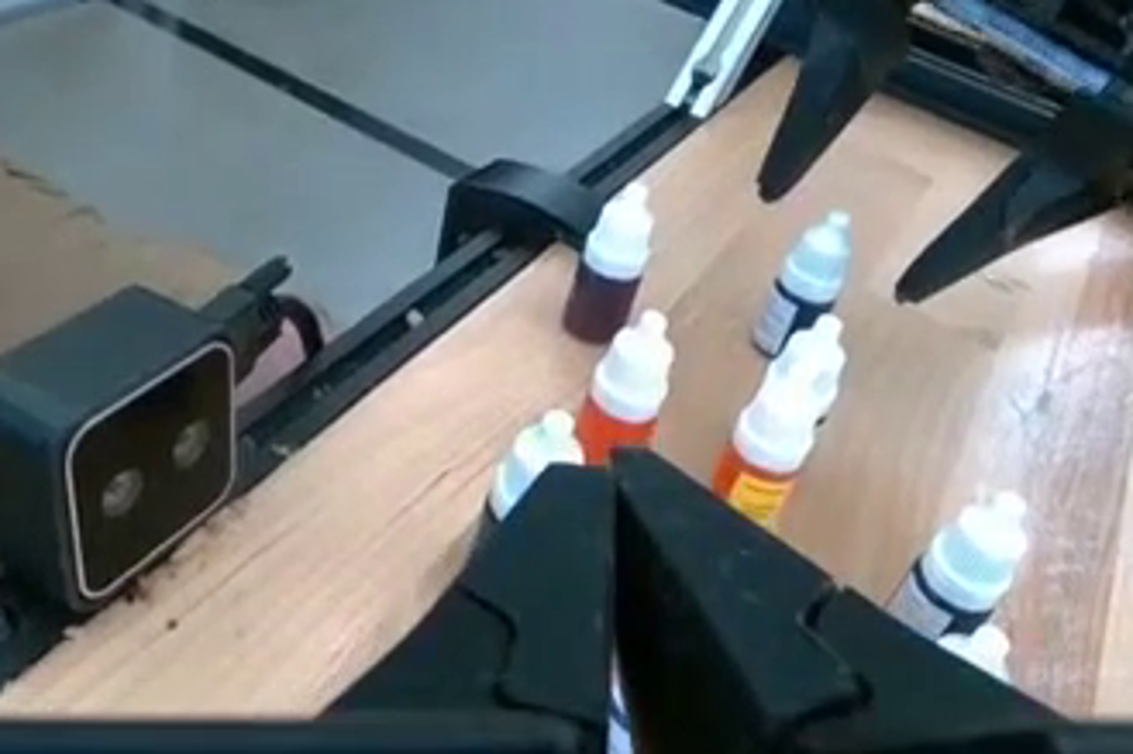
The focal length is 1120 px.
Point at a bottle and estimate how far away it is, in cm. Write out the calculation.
Pixel: (618, 246)
Opposite edges: (588, 342), (638, 185)
Size in the image = √((638 - 588)² + (342 - 185)²) = 165 px
Actual size ≈ 4.8 cm
Depth = focal length · actual size / size in the image = 1120 · 4.8 / 165 = 32.6 cm
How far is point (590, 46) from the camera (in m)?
2.58
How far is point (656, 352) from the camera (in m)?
0.26
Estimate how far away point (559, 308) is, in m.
0.34
